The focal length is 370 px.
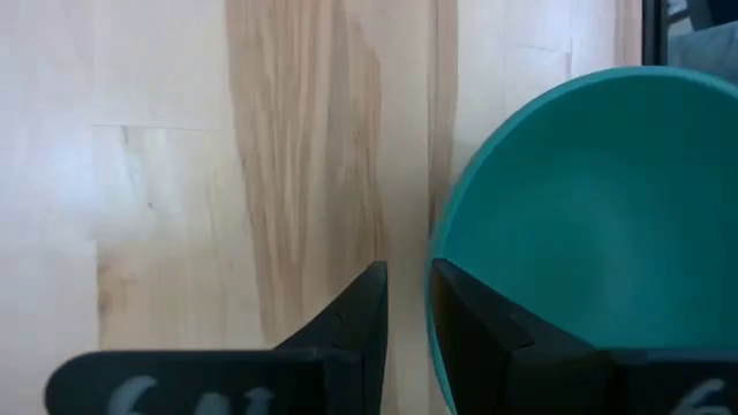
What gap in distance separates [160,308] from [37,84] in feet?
0.291

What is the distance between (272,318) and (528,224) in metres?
0.117

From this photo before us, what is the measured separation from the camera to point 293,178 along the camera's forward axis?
15.8cm

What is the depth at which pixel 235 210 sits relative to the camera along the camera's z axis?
0.493ft

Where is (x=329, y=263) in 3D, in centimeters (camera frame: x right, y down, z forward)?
(-1.9, 2.3, 16.4)

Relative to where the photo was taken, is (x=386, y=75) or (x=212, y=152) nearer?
(x=212, y=152)

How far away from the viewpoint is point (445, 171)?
183mm

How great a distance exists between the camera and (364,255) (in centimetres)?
17.0

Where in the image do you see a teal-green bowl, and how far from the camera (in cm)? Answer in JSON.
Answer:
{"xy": [577, 231], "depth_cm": 16.8}

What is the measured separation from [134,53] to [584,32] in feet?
0.741

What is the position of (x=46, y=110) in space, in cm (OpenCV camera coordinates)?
(-11.3, -3.5, 12.8)

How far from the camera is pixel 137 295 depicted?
0.139 metres

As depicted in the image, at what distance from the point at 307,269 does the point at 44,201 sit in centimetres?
9.6

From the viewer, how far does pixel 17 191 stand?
12.6 centimetres

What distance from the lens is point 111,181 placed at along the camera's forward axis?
0.135m

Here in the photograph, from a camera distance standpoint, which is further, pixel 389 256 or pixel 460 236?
pixel 389 256

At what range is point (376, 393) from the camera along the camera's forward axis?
0.073 m

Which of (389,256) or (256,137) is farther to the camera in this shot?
(389,256)
